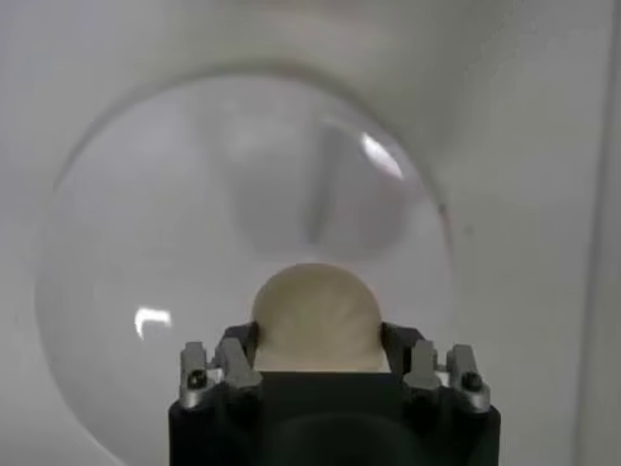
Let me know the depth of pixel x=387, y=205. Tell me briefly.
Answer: 13.1 inches.
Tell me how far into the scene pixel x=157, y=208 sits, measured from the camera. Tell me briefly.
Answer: 12.5 inches from the camera.
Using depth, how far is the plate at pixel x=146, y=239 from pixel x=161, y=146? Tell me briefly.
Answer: Estimated: 2.9 inches.
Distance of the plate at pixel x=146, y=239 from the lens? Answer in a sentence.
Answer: It's 12.5 inches away.
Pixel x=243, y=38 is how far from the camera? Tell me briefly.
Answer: Close to 12.8 inches.
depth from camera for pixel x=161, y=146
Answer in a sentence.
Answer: It's 12.2 inches away.
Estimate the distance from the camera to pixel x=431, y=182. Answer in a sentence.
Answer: That's 13.9 inches.
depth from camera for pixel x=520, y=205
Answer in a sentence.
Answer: I'd say 14.5 inches.
